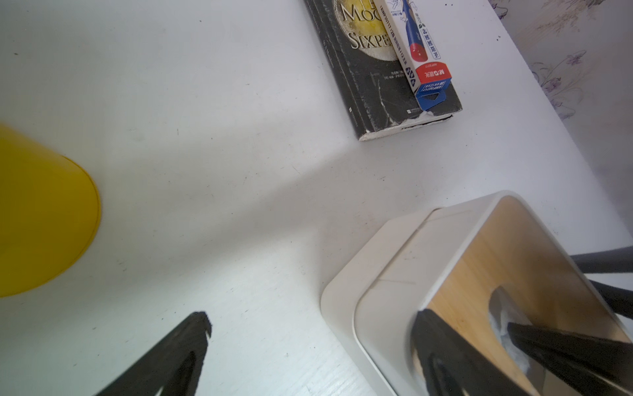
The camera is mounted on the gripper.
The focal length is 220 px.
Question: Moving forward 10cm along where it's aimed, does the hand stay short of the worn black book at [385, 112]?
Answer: yes

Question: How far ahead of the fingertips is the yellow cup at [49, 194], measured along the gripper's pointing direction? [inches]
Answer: 1.7

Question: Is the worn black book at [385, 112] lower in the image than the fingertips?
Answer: no

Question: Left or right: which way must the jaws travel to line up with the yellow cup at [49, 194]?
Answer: left

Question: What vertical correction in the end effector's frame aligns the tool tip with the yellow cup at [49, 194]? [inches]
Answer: up: 1.4

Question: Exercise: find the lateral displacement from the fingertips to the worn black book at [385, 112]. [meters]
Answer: right: 0.080

